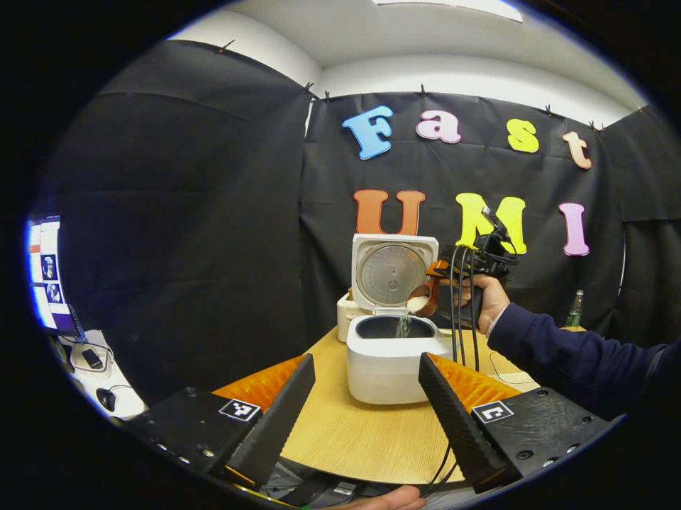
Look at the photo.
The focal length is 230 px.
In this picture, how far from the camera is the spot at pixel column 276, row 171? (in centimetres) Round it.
Roughly 88 cm.

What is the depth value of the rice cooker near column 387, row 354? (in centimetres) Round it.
Roughly 35 cm.

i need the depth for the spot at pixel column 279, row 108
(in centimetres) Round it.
Roughly 82 cm.

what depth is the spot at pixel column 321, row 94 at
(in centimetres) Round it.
Roughly 103 cm.

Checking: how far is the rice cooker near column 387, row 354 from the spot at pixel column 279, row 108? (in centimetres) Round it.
Roughly 115 cm.

